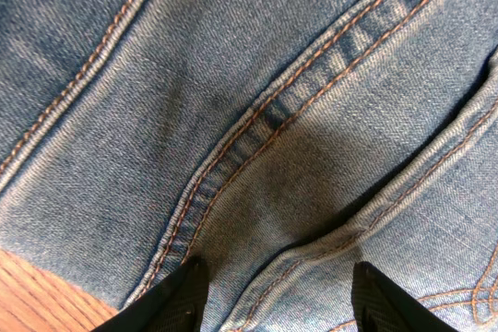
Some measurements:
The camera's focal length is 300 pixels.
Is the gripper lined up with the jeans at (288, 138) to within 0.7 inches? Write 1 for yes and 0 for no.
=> 0
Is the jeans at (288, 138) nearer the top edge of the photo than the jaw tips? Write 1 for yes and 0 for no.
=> 1
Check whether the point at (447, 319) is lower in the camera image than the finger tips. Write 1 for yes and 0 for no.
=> 1
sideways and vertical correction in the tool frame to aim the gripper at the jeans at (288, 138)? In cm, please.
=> right by 0.3 centimeters, up by 3.9 centimeters
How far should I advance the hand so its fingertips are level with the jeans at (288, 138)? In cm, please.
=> 1.6 centimeters
